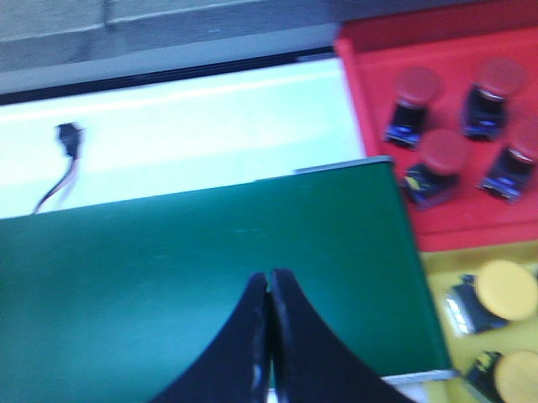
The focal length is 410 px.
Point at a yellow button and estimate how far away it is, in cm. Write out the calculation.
Pixel: (507, 289)
Endpoints: (506, 260), (506, 319)
Span in the image = 319 - 260 = 59 px
Physical span ≈ 3.7 cm
Depth = focal length * physical span / span in the image = 410 * 3.7 / 59 = 25.7 cm
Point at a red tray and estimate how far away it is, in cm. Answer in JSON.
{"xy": [449, 39], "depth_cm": 44.0}
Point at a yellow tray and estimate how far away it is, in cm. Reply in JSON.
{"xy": [443, 266], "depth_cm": 33.5}
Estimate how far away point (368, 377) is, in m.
0.066
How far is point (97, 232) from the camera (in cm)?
31.7
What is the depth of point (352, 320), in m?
0.272
